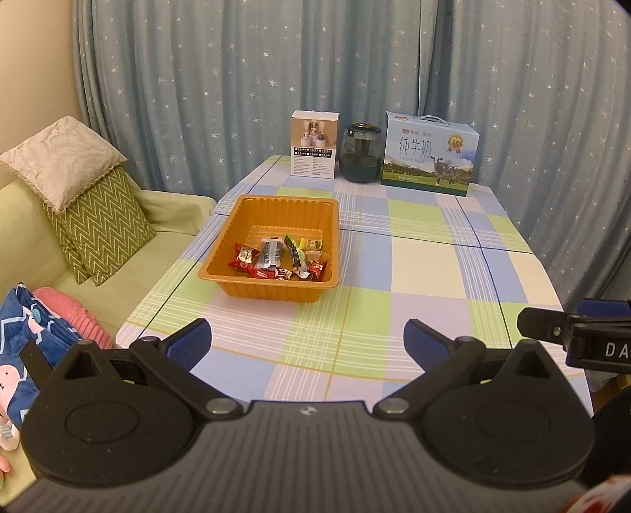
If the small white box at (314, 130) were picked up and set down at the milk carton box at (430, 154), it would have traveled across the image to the right.
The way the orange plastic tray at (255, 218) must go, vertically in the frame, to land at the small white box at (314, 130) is up.
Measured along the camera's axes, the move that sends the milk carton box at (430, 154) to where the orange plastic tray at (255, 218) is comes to 459 mm to the left, 199 mm down and 111 mm back.
